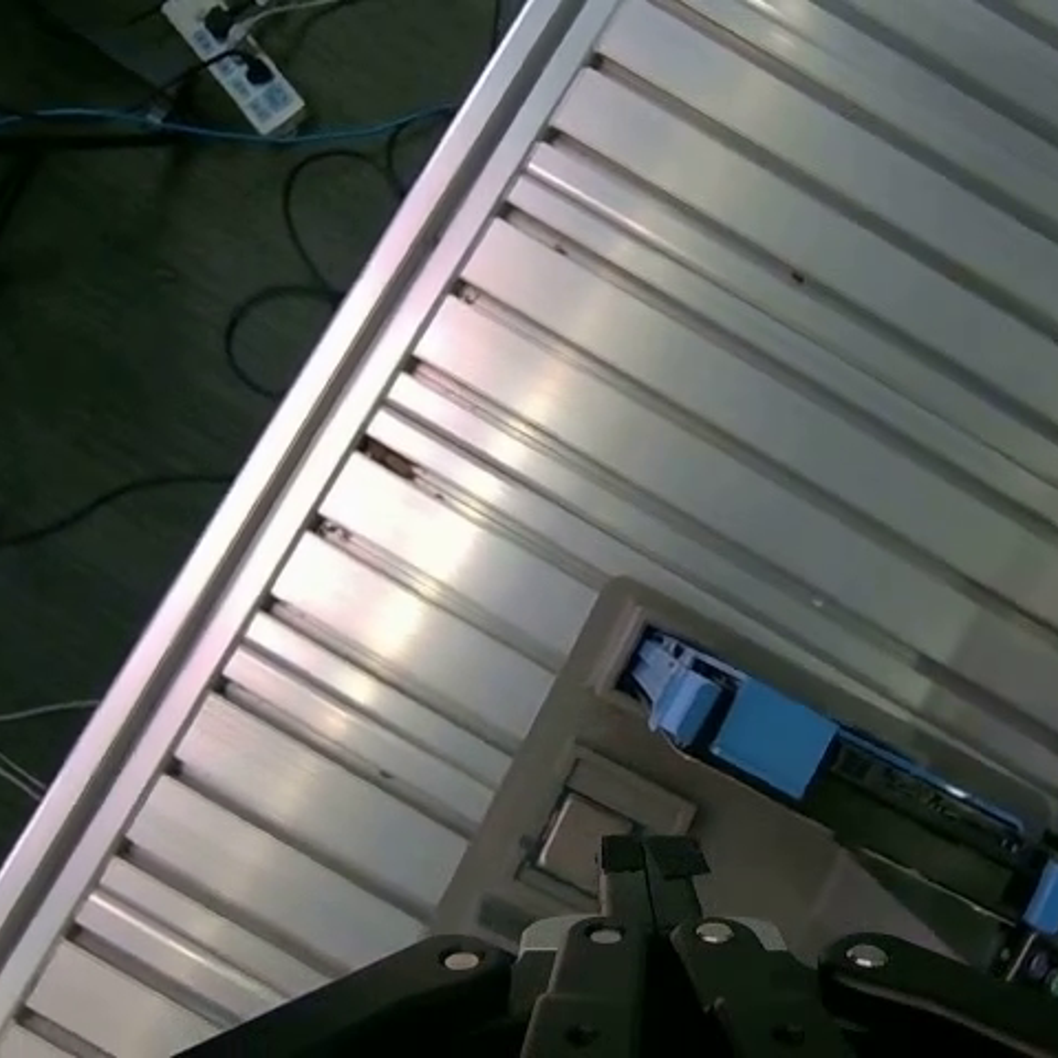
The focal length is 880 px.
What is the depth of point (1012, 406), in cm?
39.1
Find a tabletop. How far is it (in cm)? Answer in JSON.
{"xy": [880, 331], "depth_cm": 39.0}
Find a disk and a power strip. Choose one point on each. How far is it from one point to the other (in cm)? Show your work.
Disk: pixel (770, 735), depth ~ 21.9 cm
Power strip: pixel (241, 80), depth ~ 120.1 cm
Offset across the image ~ 86.4 cm
Depth offset = 120.1 - 21.9 = 98.2 cm
Straight-line distance = sqrt(offset across the image**2 + depth offset**2) = sqrt(86.4**2 + 98.2**2) = 130.8 cm
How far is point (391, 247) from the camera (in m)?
0.381
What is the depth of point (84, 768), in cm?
36.7
